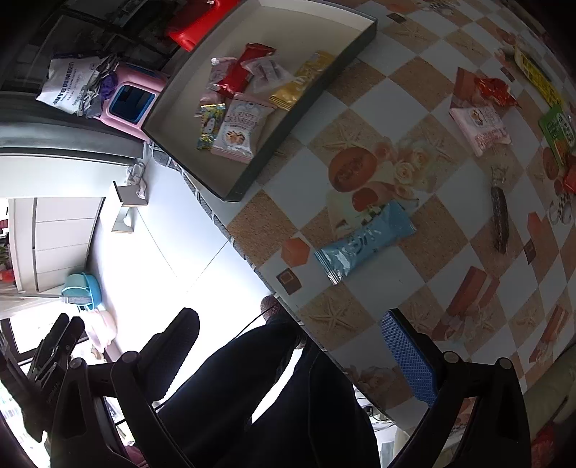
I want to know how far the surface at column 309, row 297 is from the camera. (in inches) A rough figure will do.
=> Approximately 9 inches
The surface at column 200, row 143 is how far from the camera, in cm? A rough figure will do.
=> Approximately 24 centimeters
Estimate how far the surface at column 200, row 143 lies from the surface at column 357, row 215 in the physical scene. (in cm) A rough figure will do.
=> Approximately 20 centimeters
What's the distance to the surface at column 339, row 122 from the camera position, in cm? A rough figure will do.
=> Approximately 20 centimeters
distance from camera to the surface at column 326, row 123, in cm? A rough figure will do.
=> Approximately 20 centimeters
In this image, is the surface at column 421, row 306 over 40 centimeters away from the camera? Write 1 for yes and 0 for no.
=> 0
